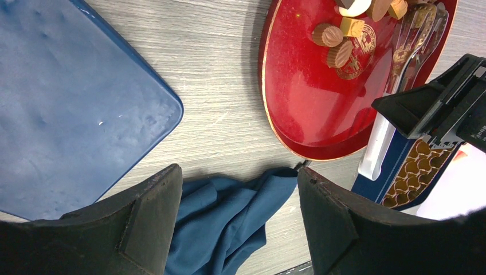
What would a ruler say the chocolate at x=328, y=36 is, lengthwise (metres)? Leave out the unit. 0.036
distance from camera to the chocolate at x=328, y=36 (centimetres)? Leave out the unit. 27.0
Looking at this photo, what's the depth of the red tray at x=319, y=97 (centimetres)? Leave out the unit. 33.1
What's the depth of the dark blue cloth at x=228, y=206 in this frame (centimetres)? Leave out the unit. 31.1
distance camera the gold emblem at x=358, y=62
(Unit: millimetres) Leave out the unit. 329
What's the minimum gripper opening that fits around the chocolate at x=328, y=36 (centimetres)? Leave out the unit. 2.2
